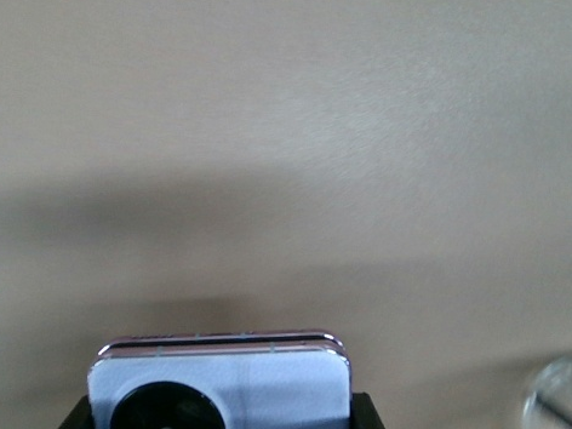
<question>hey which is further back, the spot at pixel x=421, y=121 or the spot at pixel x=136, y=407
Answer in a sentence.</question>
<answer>For the spot at pixel x=421, y=121 versus the spot at pixel x=136, y=407, the deeper object is the spot at pixel x=421, y=121.</answer>
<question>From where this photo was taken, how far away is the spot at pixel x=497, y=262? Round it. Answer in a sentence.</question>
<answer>The z-distance from the camera to the spot at pixel x=497, y=262 is 22 centimeters.</answer>
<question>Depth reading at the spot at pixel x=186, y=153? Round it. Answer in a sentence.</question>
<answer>The photo places the spot at pixel x=186, y=153 at a depth of 21 centimeters.</answer>
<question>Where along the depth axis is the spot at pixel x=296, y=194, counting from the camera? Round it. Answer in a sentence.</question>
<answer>In camera coordinates, the spot at pixel x=296, y=194 has a depth of 21 centimeters.</answer>
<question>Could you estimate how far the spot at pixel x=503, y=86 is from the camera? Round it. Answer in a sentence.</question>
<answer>The camera is separated from the spot at pixel x=503, y=86 by 21 centimeters.</answer>
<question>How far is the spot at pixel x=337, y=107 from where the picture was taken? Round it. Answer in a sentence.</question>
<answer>The distance from the camera to the spot at pixel x=337, y=107 is 21 centimeters.</answer>
